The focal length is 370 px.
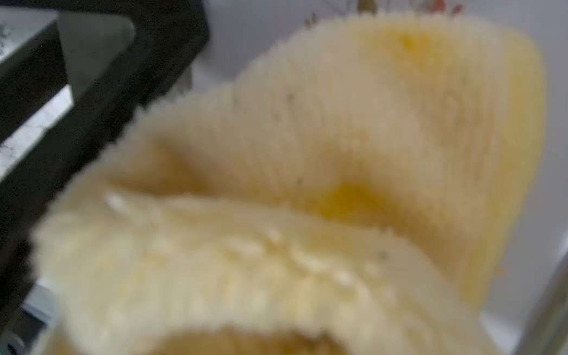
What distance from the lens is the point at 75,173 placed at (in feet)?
0.262

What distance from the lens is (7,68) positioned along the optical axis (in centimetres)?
9.0

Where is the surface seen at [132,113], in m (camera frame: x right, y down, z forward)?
(-0.032, -0.013, 0.088)

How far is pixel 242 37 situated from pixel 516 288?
0.316 ft

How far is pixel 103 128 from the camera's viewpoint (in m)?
0.082

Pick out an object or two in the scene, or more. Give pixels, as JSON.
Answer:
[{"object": "pale-yellow cloth", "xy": [314, 205]}]

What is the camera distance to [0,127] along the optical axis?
92 mm

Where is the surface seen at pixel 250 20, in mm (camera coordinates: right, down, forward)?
(-8, -37, 95)

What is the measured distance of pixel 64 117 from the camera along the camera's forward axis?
7.9 centimetres

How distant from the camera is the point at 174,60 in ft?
0.302

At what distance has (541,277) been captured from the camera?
0.087 metres

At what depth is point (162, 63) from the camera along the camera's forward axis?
90mm

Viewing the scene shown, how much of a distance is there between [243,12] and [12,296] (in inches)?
2.86
